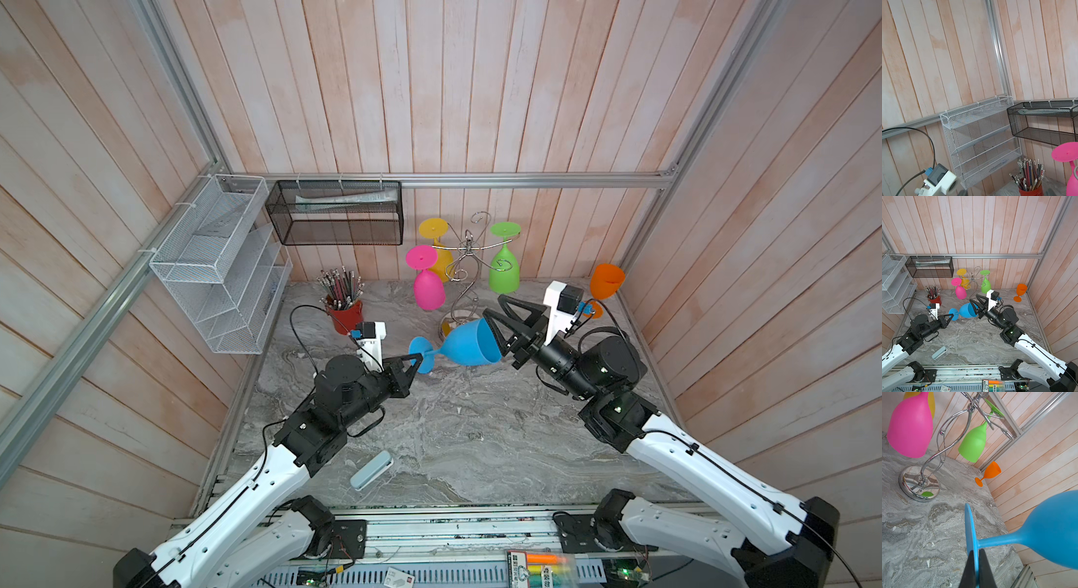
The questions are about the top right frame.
pixel <1015, 106> camera range: 73.4 centimeters
distant one of pixel <922, 120>, pixel <1000, 91>: pixel <1000, 91>
pixel <1074, 179> ↔ pixel <922, 120> distance: 58.0 centimeters
point-to-point distance pixel <1000, 91>–pixel <944, 51>: 34.1 centimeters
distance between pixel <952, 166> and pixel <1007, 25>: 71.3 centimeters
pixel <1074, 179> camera depth: 31.2 centimeters
